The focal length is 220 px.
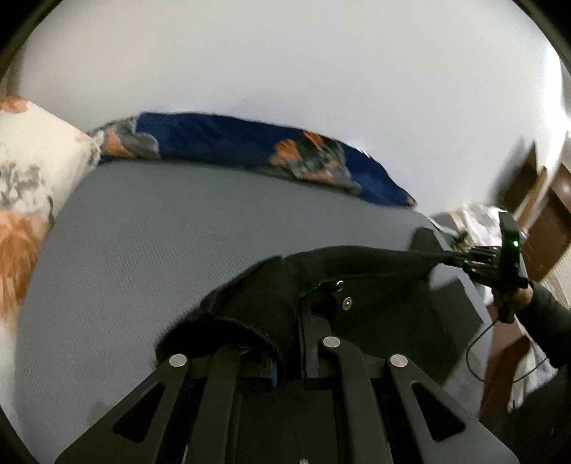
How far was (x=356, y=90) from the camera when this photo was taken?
0.48 meters

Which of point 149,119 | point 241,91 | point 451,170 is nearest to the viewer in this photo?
point 149,119

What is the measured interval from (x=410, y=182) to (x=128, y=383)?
1.01 metres

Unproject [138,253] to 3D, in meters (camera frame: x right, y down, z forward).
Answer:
(-0.198, 0.015, 0.247)

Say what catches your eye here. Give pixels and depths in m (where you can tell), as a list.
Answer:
- grey bed (178, 228): 0.304 m
- black pants (357, 271)

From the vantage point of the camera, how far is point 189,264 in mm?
272

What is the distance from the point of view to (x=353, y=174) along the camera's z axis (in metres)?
0.56

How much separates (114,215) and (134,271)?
4.51 inches

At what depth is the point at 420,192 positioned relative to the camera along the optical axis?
861 mm

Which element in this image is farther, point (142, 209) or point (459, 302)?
point (459, 302)

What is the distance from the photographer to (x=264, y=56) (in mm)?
369

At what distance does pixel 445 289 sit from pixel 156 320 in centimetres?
65.2

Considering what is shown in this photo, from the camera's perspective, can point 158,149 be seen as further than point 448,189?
No

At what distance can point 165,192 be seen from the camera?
1.120ft

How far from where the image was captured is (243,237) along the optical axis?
0.35m

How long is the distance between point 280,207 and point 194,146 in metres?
0.22

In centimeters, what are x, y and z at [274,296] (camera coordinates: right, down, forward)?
(-0.6, 2.5, 9.8)

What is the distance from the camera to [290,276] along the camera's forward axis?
0.12m
